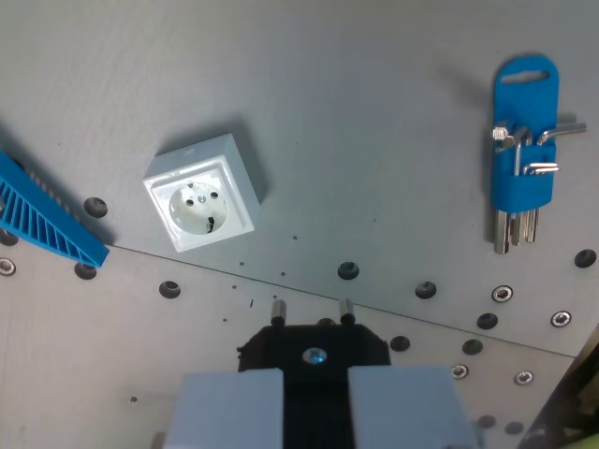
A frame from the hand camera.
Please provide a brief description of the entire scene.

The image shows a grey metal work surface viewed from above, with a white power socket, a blue holder containing metal hex keys, and a blue slotted item at the left edge. The lower part of the surface is perforated with round holes. A gripper with a dark body and two pale fingers is visible at the bottom.

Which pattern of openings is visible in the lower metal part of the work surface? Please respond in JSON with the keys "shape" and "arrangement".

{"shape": "round holes", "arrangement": "spaced in rows"}

The hex keys at pixel (522,154) — depth in cm?

40.7

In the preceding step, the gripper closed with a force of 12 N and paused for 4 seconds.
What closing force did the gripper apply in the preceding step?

12 N

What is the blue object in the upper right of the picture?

A holder with hex keys

At what distance from the camera does the socket at pixel (202,194) appear in cm?

40.6

